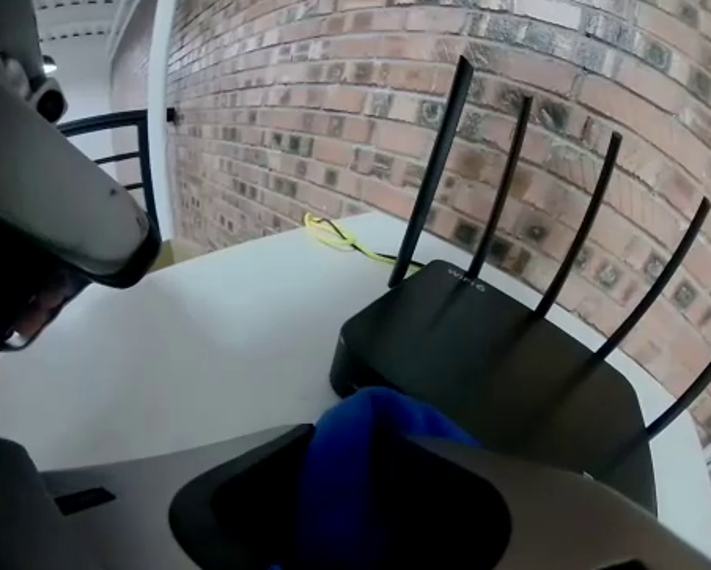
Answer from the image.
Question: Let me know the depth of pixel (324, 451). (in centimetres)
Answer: 8.3 cm.

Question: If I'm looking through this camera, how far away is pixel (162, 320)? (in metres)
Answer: 0.157 m.

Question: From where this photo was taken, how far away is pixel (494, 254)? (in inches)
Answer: 15.9 in.

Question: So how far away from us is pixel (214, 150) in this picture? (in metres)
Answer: 0.847 m.

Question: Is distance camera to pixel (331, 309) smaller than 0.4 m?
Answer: Yes.

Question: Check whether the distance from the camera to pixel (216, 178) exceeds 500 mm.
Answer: Yes.

